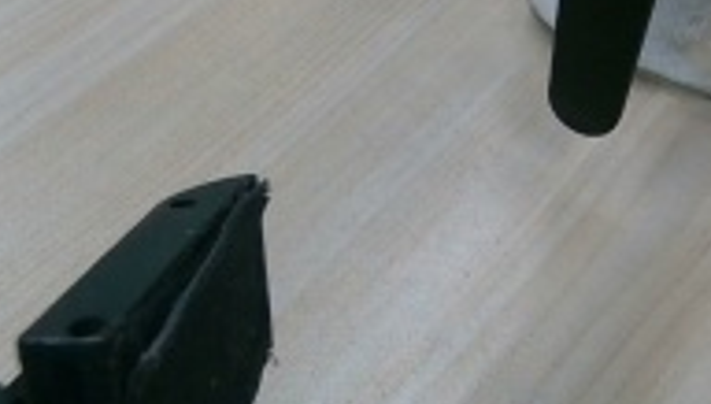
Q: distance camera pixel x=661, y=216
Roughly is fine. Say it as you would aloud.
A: Seventeen centimetres
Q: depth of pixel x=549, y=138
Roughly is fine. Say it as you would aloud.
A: Eighteen centimetres
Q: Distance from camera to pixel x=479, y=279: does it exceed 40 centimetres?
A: No
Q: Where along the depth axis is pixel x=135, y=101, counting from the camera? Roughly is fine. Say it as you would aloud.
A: Twenty centimetres
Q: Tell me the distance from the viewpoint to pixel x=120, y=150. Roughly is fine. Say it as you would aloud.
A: Twenty centimetres
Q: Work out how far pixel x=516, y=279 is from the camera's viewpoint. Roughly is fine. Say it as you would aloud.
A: Sixteen centimetres
